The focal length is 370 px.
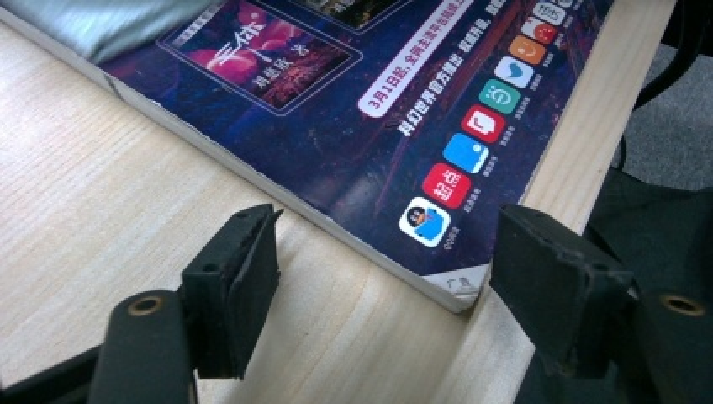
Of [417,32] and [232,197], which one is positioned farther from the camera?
[417,32]

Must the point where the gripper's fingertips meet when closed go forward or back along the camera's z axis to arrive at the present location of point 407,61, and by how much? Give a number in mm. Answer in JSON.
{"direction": "forward", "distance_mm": 19}

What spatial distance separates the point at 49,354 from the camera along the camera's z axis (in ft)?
0.305

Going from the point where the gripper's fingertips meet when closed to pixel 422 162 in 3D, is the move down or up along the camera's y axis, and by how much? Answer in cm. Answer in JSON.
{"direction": "up", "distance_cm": 2.0}

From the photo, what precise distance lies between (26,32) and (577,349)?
193 millimetres

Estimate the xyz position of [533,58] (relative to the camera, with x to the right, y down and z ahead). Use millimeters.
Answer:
(67, -55, 138)

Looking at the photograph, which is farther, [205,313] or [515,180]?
[515,180]

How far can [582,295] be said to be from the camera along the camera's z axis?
0.061 metres

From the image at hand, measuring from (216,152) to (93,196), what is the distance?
0.039 meters

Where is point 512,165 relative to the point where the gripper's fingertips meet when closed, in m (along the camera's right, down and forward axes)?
(0.040, -0.019, 0.003)

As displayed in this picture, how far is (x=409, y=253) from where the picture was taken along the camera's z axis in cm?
10.3

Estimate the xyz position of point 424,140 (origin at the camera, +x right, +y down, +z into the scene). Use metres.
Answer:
(0.022, -0.020, 0.119)

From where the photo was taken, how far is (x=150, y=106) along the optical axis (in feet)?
0.391

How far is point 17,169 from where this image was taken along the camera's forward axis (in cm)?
11.4

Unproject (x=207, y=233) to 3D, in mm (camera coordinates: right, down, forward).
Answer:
(-45, 9, 110)

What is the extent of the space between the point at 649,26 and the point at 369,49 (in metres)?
0.142

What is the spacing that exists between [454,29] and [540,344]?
0.118m

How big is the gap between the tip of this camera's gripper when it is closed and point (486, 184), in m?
0.034

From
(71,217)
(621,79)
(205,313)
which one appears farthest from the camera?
(621,79)

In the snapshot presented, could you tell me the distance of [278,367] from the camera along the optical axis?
97 mm

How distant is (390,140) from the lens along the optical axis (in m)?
0.118

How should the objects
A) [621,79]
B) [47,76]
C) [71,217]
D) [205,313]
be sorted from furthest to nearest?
[621,79] → [47,76] → [71,217] → [205,313]

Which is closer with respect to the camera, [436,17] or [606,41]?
[436,17]

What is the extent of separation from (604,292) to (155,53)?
0.478 ft

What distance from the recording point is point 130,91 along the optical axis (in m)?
0.119

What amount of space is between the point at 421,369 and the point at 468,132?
0.075 metres

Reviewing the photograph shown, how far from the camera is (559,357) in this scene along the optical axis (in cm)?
6.7
